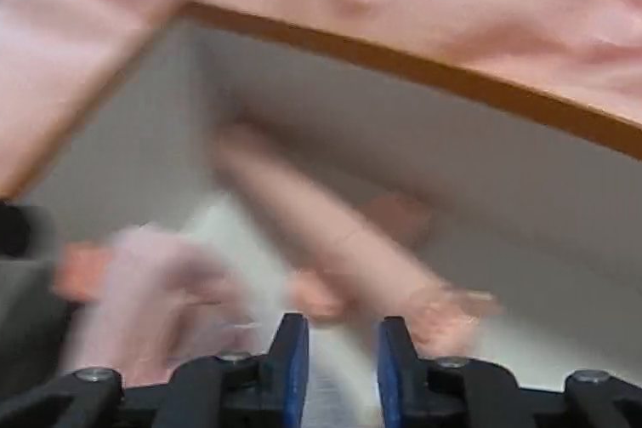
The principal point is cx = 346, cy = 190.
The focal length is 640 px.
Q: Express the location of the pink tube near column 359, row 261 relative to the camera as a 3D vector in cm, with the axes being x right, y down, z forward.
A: (0.5, 3.5, 28.1)
